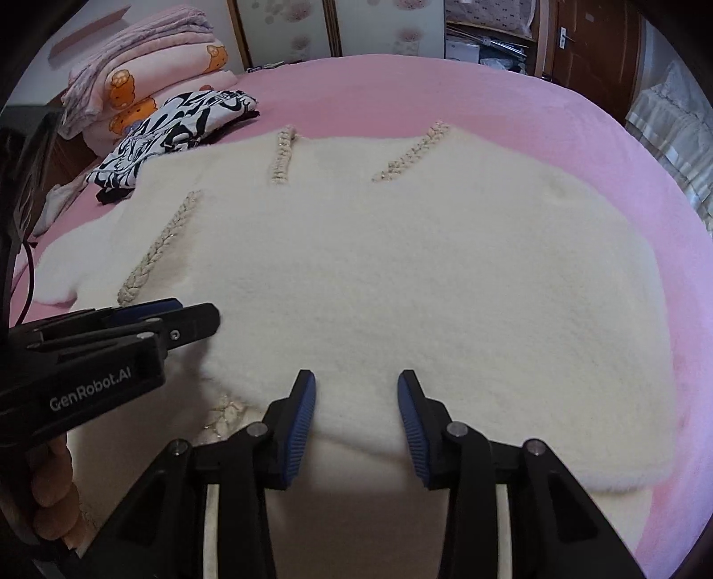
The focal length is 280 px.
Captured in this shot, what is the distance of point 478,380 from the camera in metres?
0.11

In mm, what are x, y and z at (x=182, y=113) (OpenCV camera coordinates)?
(-355, -391, 359)

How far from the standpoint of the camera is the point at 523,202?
16.3 cm

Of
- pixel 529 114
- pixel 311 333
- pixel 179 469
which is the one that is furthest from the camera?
pixel 529 114

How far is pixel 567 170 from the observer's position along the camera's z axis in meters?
0.21

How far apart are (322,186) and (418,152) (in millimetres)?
90

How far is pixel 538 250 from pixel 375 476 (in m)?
0.16

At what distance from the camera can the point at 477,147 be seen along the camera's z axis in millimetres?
196

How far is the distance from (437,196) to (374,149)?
3.72 inches

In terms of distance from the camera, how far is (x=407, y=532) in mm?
82

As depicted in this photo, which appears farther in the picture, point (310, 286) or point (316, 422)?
point (310, 286)

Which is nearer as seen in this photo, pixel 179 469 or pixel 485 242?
pixel 179 469

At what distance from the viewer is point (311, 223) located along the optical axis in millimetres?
177

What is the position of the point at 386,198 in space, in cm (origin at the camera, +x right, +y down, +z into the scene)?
(2.0, -7.6, 18.1)

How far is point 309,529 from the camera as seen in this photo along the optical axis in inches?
3.37

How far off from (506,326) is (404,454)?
0.08 metres

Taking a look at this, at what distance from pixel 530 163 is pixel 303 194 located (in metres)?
0.20

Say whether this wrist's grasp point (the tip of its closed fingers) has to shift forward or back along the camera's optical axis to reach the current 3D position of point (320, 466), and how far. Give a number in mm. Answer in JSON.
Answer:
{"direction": "back", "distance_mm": 29}

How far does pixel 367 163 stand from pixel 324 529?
0.25 metres

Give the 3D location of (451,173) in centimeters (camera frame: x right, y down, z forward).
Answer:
(7.3, -10.4, 18.6)

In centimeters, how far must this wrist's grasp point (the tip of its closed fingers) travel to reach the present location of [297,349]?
3.4

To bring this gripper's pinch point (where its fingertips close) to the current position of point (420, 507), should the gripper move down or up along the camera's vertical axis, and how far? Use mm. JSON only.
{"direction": "down", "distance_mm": 45}

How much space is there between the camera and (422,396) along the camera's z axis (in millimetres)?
93

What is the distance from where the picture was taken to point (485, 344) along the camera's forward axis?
0.12m

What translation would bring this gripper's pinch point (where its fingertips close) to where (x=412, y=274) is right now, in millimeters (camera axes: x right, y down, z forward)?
(28, -54, 15)

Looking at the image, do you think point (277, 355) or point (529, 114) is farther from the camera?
point (529, 114)

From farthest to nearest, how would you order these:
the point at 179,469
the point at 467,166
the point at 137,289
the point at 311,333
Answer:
1. the point at 467,166
2. the point at 137,289
3. the point at 311,333
4. the point at 179,469
